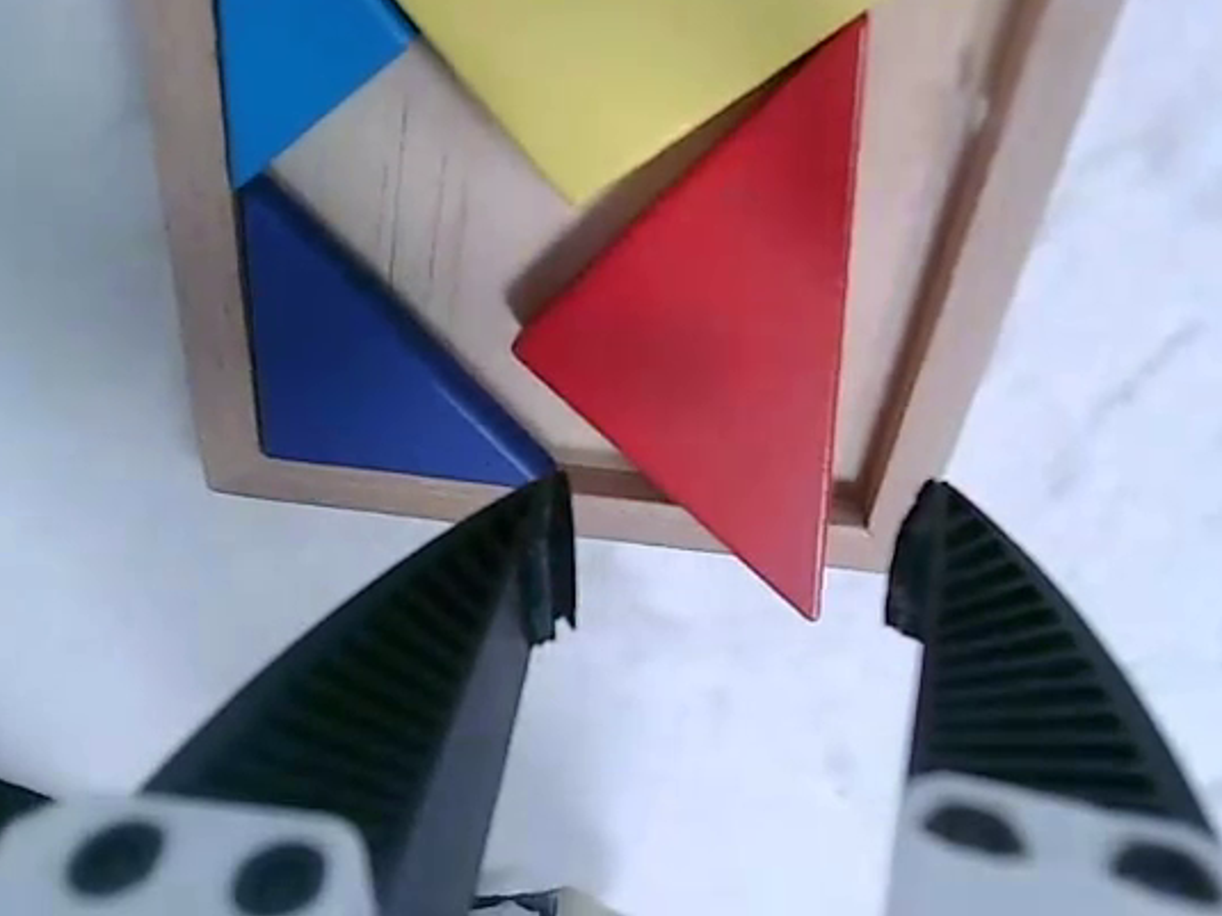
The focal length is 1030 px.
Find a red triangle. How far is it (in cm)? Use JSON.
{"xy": [720, 336], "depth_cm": 15.5}
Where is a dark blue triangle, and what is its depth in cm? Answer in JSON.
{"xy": [350, 371], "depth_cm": 16.7}
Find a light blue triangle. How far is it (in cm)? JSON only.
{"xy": [293, 5], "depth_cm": 13.6}
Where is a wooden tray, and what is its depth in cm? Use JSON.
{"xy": [204, 256], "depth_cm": 15.6}
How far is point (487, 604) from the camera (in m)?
0.11
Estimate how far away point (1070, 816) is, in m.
0.08
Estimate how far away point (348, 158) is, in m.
0.15
